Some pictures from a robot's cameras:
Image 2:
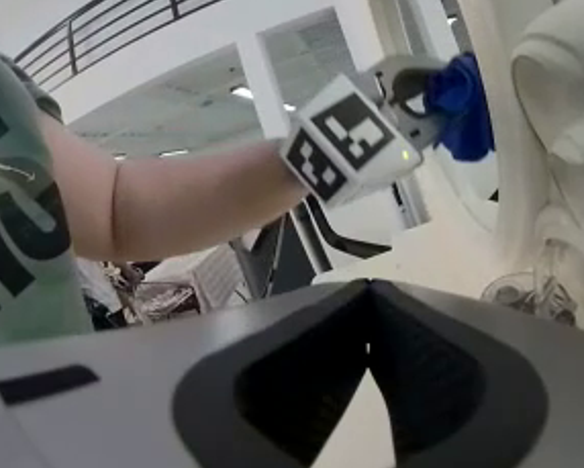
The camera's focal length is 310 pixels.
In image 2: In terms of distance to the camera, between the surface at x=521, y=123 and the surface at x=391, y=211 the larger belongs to the surface at x=391, y=211.
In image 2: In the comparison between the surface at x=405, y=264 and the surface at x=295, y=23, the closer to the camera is the surface at x=405, y=264.
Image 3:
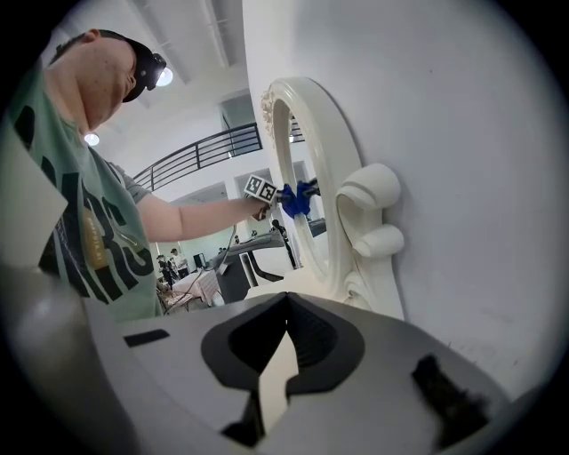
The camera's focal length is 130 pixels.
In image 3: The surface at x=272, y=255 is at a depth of 115 centimeters.
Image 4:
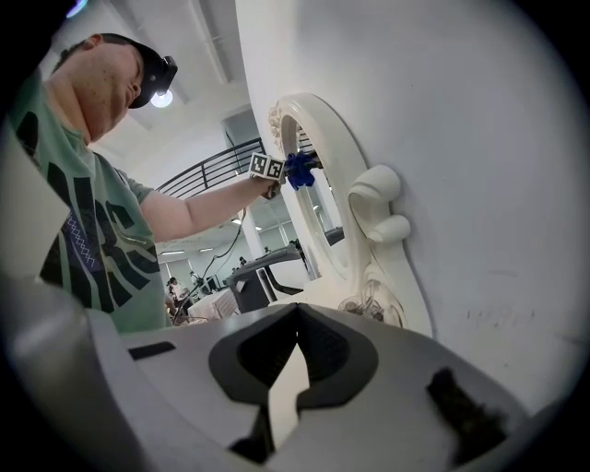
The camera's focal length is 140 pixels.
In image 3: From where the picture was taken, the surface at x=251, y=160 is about 279 centimeters away.
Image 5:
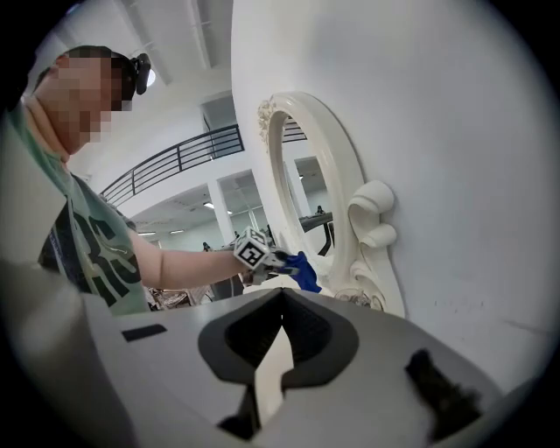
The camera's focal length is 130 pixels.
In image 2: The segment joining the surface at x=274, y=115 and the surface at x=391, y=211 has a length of 201 centimeters.
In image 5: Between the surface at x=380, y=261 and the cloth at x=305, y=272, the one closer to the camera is the surface at x=380, y=261.
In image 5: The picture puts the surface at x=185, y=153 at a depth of 269 centimeters.
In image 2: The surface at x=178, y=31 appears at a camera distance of 279 centimeters.
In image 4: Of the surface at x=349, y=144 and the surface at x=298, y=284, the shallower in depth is the surface at x=349, y=144.
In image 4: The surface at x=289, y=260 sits 118 centimeters from the camera.
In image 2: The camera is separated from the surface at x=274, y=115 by 281 centimeters.
